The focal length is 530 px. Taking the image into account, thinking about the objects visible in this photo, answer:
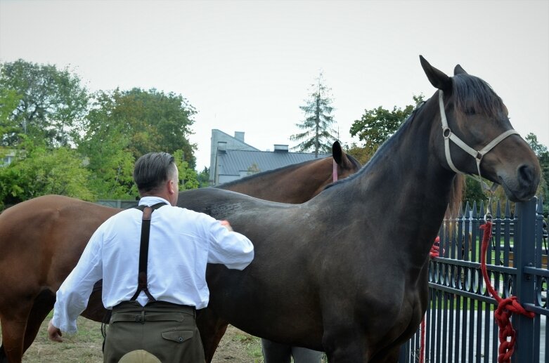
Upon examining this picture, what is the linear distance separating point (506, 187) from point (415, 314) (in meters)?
0.92

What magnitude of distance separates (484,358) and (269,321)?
184cm

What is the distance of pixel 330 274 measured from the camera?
118 inches

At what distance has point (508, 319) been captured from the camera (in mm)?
3426

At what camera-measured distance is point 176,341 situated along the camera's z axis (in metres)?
2.46

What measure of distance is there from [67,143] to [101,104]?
8.61 m

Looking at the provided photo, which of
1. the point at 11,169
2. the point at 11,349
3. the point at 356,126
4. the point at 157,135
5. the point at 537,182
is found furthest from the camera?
the point at 157,135

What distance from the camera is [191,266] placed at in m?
2.59

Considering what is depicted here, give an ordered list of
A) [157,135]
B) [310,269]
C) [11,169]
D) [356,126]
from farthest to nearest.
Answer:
[157,135] → [356,126] → [11,169] → [310,269]

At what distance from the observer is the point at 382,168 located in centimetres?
320

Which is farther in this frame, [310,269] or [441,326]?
[441,326]

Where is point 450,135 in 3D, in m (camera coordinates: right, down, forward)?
(0.96, -0.25, 2.86)

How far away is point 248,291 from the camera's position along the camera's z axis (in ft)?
10.9

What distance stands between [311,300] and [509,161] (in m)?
1.33

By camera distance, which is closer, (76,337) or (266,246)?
(266,246)

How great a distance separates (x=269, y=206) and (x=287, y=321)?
864 mm

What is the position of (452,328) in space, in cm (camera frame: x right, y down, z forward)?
(156, 130, 463)

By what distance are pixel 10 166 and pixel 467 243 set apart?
2196 cm

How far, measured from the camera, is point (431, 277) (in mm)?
5148

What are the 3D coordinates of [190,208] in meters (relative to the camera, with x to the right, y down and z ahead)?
(-0.63, 0.21, 3.96)

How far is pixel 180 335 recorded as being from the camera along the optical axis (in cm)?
247

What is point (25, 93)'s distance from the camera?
46375 millimetres

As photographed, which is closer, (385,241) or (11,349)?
(385,241)
